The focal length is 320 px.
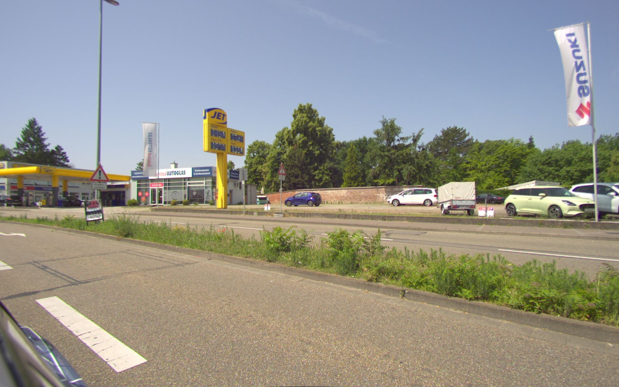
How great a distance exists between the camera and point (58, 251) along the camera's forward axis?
9.26 meters

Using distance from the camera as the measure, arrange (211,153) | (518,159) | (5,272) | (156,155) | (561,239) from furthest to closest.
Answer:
(518,159) → (156,155) → (211,153) → (561,239) → (5,272)

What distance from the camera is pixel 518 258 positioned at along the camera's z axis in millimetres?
7332

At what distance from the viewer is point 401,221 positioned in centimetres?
1649

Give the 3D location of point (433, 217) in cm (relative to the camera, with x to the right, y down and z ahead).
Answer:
(620, 120, 1547)

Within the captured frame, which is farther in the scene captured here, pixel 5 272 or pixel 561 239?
pixel 561 239

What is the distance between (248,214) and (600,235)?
18.8 metres

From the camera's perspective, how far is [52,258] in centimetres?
813

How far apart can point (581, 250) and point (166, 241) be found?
11.4 m

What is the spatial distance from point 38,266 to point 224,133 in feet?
66.7

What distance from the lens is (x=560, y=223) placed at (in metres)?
12.9

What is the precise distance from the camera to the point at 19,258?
8175 millimetres

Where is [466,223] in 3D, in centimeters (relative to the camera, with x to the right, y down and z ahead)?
(738, 137, 1465)

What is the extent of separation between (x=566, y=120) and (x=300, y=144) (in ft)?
154

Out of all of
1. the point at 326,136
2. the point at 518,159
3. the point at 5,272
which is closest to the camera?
the point at 5,272

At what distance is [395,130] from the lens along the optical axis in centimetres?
4043

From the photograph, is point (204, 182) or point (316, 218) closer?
point (316, 218)

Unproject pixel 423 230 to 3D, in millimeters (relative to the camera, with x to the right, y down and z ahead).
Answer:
(4885, 1517, 13203)

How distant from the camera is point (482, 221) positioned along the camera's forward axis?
46.8 ft

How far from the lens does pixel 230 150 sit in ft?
88.8

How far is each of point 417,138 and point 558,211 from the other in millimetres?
27081

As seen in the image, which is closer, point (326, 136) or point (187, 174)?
point (187, 174)

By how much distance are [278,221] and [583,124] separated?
14263 millimetres
